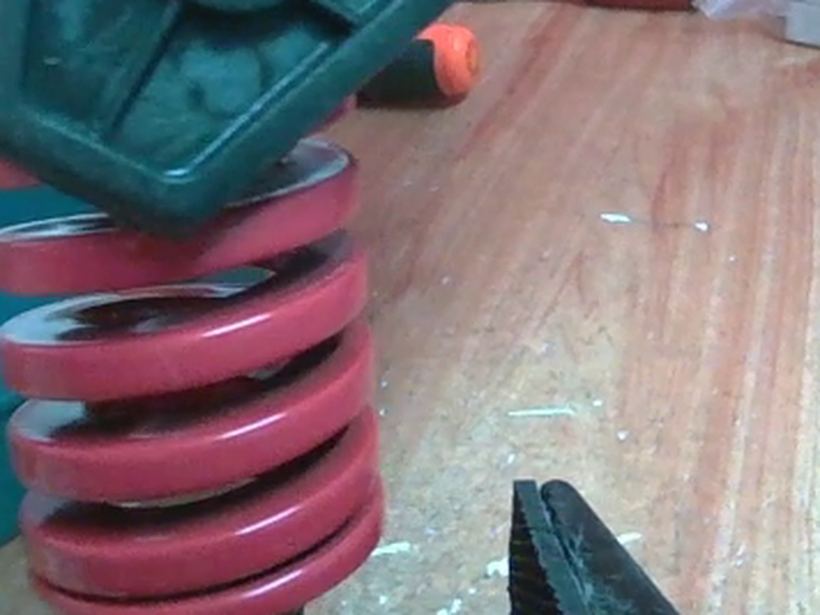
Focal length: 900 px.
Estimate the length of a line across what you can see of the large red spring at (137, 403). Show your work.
True size ~ 2.8 cm
Edges: (10, 422), (372, 369)
Size in pixels = sqrt((372 - 10)**2 + (422 - 369)**2) = 366 px
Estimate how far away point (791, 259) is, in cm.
33.0
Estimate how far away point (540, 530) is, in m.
0.08
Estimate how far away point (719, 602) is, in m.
0.23
